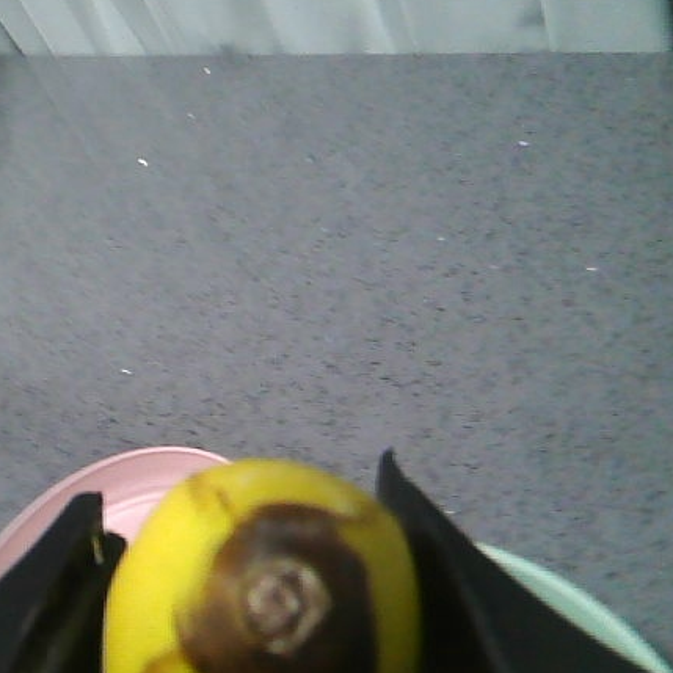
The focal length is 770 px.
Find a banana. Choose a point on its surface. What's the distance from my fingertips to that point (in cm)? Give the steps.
Where the fingertips would meet: pixel (250, 546), depth ≈ 11.7 cm
Banana: pixel (264, 603), depth ≈ 7.5 cm
Forward = object depth - fingertip depth = 7.5 - 11.7 = -4.2 cm
Right of the fingertips ≈ 0.0 cm
Down from the fingertips ≈ -0.6 cm
Distance = √(forward² + right² + down²) = √((-4.2)² + 0.0² + (-0.6)²) = 4.2 cm
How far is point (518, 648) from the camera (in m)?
0.070
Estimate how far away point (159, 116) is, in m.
0.775
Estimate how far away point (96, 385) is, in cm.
53.9
